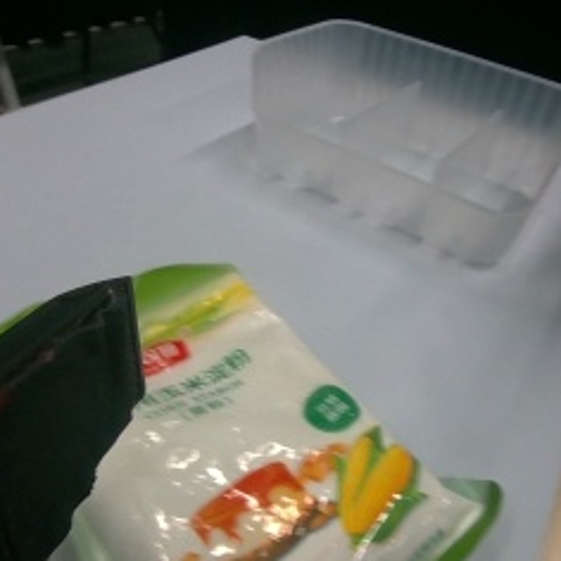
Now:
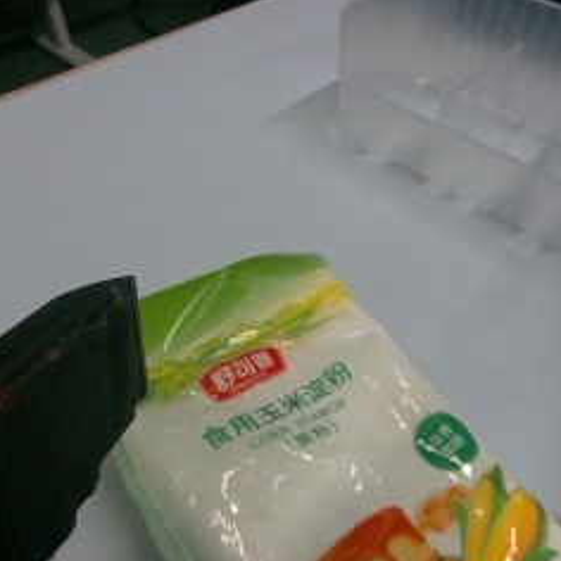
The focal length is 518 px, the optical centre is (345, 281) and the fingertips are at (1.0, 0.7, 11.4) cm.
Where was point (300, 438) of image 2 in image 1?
[195, 410]
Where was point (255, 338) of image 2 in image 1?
[163, 332]
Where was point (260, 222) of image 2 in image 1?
[177, 239]
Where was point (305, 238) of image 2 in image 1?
[223, 252]
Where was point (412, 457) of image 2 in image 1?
[299, 423]
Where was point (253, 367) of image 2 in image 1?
[158, 356]
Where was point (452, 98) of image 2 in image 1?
[354, 127]
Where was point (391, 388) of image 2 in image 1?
[285, 369]
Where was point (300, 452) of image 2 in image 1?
[193, 421]
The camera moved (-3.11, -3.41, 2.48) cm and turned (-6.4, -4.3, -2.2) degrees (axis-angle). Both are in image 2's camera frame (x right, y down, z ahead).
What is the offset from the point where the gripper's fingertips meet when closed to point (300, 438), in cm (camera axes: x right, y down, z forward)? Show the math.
In image 1: (195, 410)
Lens distortion: small
With the camera's turn undone = (195, 410) rotated by (6.4, 4.3, 2.2) degrees = (235, 343)
Disparity in y = 343 - 438 = -95 px
Pixels from centre = 343 - 281 = 62 px
Depth = (focal length * move down - pixels from centre * move ahead) / disparity = (518 * (-3.41) - 62 * 2.48) / (-95) = (-1766.38 - 153.76) / (-95) = -1920.14 / (-95) = 20.2 cm
Right of the camera = (x - centre x) * depth / focal length = (300 - 345) * 20.2 / 518 = -1.8 cm
Down from the camera = (y - centre y) * depth / focal length = (438 - 281) * 20.2 / 518 = 6.1 cm
From the fingertips = (right, down, depth) - fingertips = (-1.8, 6.1, 20.2) - (1.0, 0.7, 11.4) = (-2.8, 5.4, 8.8) cm
Between the fingers? no
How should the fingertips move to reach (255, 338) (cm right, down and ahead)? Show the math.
In image 1: (163, 332)
Lens distortion: small
With the camera's turn undone = (163, 332) rotated by (6.4, 4.3, 2.2) degrees = (206, 267)
Disparity in y = 267 - 338 = -71 px
Pixels from centre = 267 - 281 = -14 px
Depth = (focal length * move down - pixels from centre * move ahead) / disparity = (518 * (-3.41) - (-14) * 2.48) / (-71) = (-1766.38 - (-34.72)) / (-71) = -1731.66 / (-71) = 24.4 cm
Right of the camera = (x - centre x) * depth / focal length = (255 - 345) * 24.4 / 518 = -4.2 cm
Down from the camera = (y - centre y) * depth / focal length = (338 - 281) * 24.4 / 518 = 2.7 cm
From the fingertips = (right, down, depth) - fingertips = (-4.2, 2.7, 24.4) - (1.0, 0.7, 11.4) = (-5.2, 2.0, 13.0) cm
Between the fingers? no
